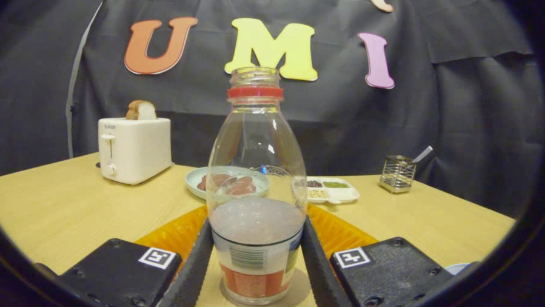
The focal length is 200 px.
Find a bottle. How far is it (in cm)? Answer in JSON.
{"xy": [257, 175], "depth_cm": 9.7}
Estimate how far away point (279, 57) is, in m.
0.683
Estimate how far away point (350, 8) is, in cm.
70.4
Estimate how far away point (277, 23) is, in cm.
69.0
